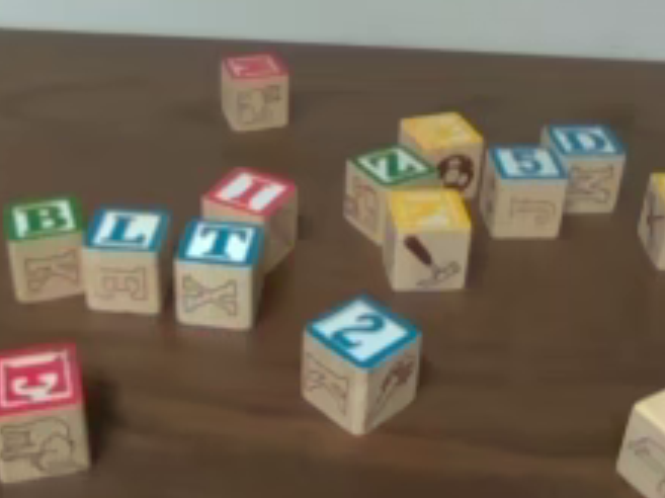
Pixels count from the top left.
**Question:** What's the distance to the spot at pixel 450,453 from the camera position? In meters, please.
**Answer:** Somewhere near 0.335 meters.

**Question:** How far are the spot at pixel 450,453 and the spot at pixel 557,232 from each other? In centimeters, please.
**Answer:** Roughly 14.6 centimeters.

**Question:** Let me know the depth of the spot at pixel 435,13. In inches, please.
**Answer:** I'd say 23.8 inches.

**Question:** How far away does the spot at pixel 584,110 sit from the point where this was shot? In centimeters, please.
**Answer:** It's 55.4 centimeters away.

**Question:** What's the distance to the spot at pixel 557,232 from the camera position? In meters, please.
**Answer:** Somewhere near 0.445 meters.

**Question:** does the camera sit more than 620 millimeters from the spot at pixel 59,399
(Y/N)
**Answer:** N

